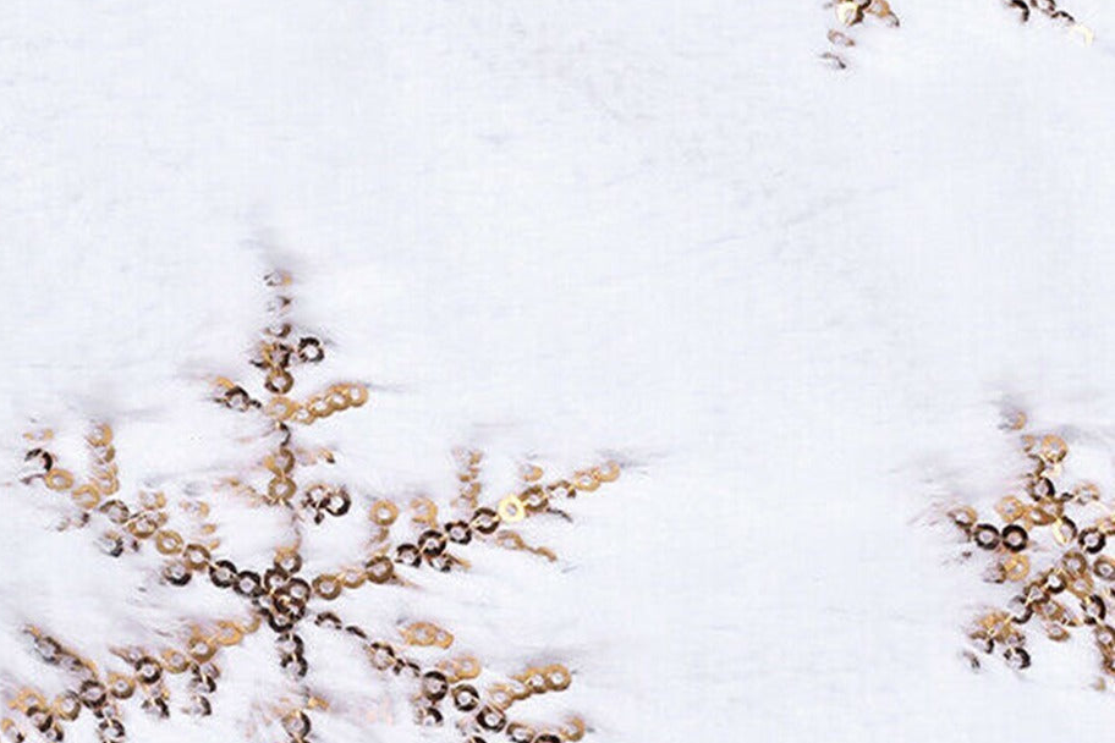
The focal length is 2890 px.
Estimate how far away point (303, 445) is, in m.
0.405
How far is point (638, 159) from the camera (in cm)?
40.1
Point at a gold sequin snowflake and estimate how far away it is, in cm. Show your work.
Pixel: (305, 606)
Edge pixels: (29, 631), (565, 665)
Size in pixels = sqrt((565 - 29)^2 + (665 - 631)^2) = 537 px
Physical size: about 7.5 cm
Distance from the camera = focal length * physical size / size in pixels = 2890 * 7.5 / 537 = 40.4 cm
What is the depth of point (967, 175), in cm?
39.8
